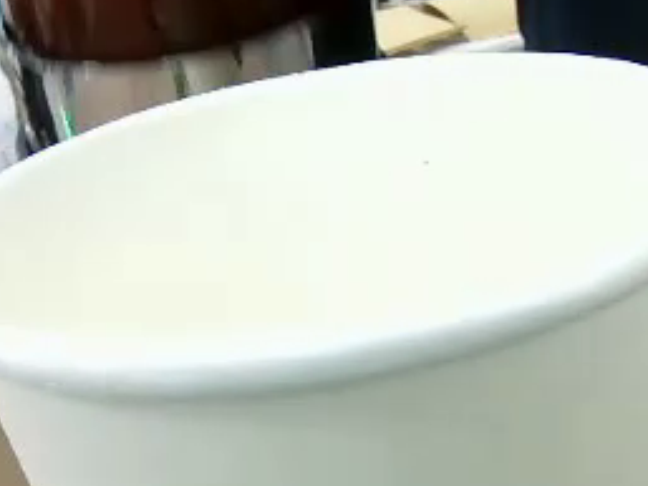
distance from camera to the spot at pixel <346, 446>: 2.5 inches
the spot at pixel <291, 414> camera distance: 2.5 inches
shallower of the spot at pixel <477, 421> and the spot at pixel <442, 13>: the spot at pixel <477, 421>
